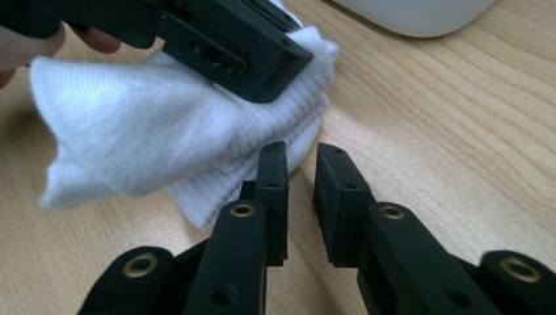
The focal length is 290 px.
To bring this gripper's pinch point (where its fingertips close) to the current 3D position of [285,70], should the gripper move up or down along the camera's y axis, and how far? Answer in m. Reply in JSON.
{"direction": "up", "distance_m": 0.032}

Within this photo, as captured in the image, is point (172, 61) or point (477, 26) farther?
point (477, 26)

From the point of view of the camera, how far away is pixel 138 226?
11.9 cm

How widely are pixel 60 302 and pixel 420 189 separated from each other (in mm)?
146

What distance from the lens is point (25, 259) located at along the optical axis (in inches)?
4.68

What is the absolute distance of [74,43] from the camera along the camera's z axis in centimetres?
17.4

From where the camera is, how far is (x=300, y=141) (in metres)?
0.104

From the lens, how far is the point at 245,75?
0.268 ft

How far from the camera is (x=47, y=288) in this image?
0.112m

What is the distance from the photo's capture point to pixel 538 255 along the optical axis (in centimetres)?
9.7

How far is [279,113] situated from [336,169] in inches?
1.03

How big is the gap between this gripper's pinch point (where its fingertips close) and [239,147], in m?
0.033

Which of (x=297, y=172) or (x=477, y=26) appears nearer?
(x=297, y=172)

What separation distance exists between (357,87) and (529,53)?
79mm

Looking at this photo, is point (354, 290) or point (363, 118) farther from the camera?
point (363, 118)

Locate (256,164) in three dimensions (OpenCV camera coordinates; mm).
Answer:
(-7, 3, 96)

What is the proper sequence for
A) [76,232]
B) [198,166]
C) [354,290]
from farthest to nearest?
[76,232]
[354,290]
[198,166]

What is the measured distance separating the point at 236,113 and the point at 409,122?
81 mm

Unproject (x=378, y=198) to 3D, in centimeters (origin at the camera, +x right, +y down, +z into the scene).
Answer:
(3.9, 1.6, 11.2)

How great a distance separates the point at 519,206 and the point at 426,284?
0.085m

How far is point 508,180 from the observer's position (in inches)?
4.27

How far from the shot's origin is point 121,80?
0.202ft

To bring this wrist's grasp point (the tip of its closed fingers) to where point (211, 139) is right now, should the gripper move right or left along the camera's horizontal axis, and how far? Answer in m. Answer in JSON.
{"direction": "left", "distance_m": 0.027}

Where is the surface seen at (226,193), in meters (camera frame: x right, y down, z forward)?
(-0.017, 0.012, 0.095)

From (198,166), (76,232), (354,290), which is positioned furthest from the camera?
(76,232)

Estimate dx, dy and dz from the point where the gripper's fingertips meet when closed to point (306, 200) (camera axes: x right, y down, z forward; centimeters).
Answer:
(0.3, 1.1, 0.2)

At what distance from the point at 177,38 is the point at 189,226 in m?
0.067
